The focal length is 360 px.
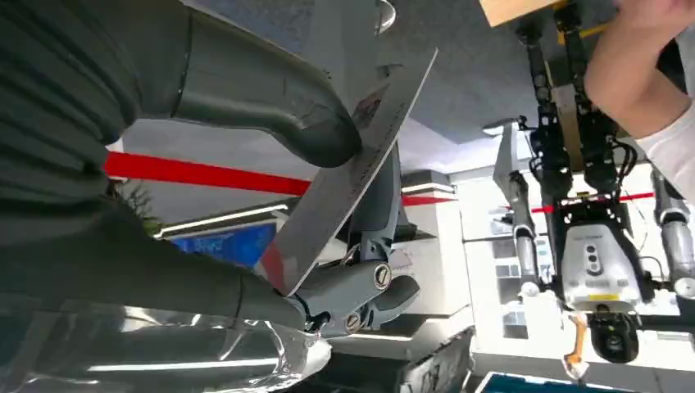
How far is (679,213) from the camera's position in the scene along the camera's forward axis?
139.4cm

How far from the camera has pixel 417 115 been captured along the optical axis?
2970 millimetres

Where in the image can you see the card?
[352, 175]

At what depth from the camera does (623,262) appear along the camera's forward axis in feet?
4.82
